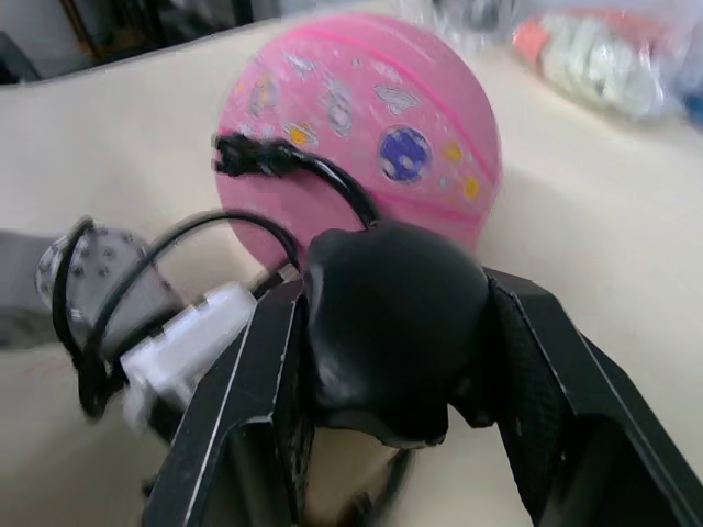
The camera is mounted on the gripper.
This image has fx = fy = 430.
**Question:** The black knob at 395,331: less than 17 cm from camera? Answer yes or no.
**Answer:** Yes.

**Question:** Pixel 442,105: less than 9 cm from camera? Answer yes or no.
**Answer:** No.

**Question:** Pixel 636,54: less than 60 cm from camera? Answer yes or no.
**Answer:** Yes.

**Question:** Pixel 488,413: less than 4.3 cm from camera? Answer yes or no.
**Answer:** No.

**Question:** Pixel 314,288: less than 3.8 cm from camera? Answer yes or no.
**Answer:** No.

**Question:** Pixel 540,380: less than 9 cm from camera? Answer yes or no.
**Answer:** Yes.

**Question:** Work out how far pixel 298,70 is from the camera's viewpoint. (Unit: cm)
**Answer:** 21.5 cm.

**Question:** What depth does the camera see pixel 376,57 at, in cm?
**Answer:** 21.3 cm.

